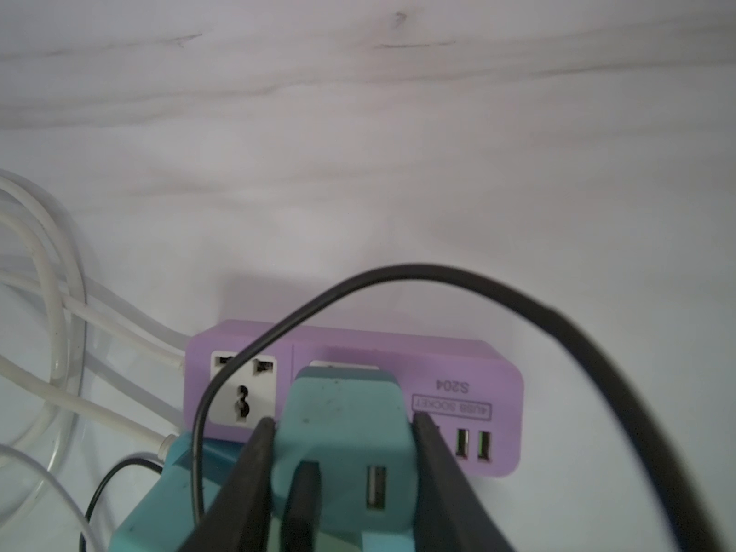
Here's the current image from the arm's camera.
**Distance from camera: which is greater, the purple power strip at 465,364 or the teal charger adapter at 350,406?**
Probably the purple power strip.

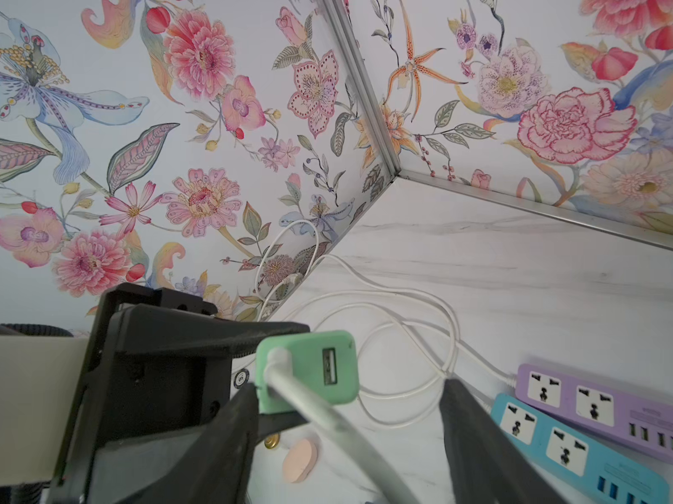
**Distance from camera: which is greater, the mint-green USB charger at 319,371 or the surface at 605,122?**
Probably the surface at 605,122.

